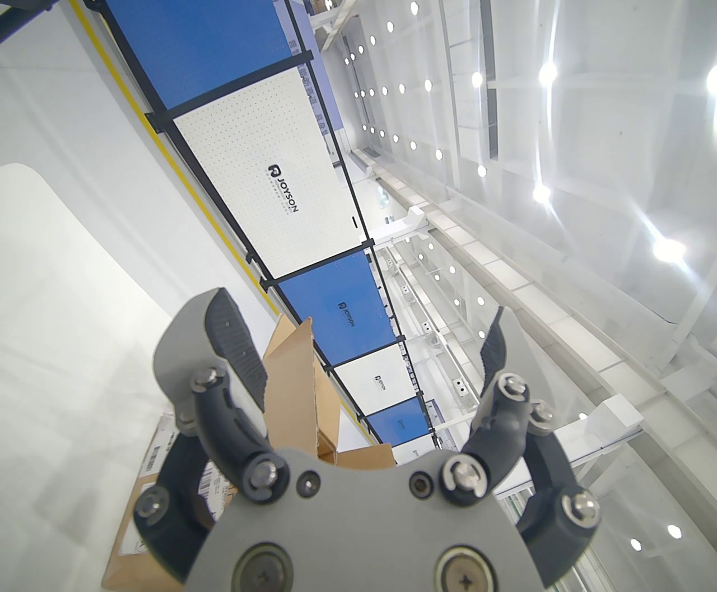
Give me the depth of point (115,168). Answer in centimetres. 130.3
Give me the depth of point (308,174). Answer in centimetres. 218.1
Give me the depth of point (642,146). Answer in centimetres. 383.9
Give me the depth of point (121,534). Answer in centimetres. 26.2
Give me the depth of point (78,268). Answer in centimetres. 34.5
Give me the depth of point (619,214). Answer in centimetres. 462.4
